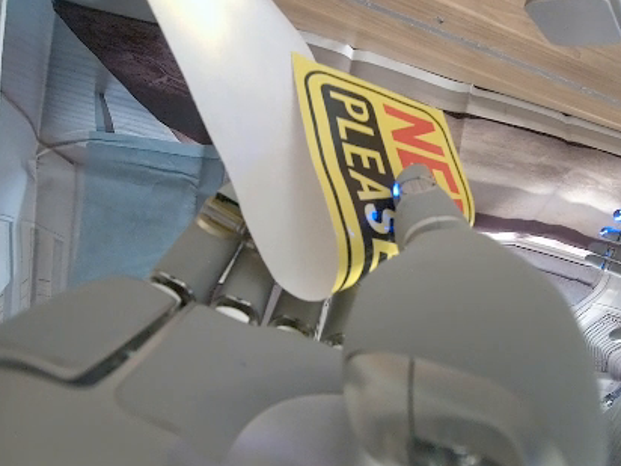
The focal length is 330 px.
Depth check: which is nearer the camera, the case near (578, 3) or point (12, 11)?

The case near (578, 3)

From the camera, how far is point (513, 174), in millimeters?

636 millimeters

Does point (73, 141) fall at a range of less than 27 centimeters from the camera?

Nope

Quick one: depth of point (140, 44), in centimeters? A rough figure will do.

56 centimeters

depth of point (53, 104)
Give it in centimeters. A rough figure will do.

58 centimeters

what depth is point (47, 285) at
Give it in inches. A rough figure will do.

25 inches

